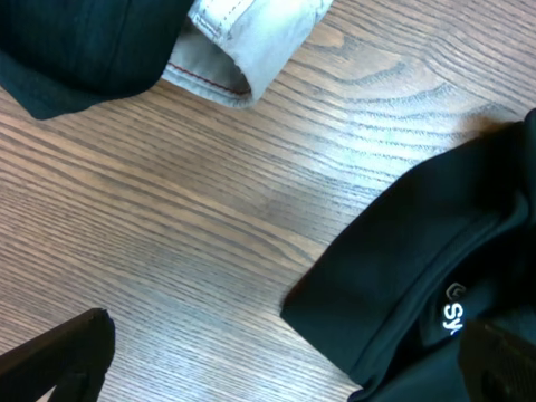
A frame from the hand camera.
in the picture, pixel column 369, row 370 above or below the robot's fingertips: below
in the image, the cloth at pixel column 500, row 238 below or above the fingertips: above
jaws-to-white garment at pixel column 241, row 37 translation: 0.01 metres to the left, 0.07 metres up, 0.06 metres forward
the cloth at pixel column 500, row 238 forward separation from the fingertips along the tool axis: 0.10 metres
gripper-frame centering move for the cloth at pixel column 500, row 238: 0.12 metres to the right, 0.03 metres down
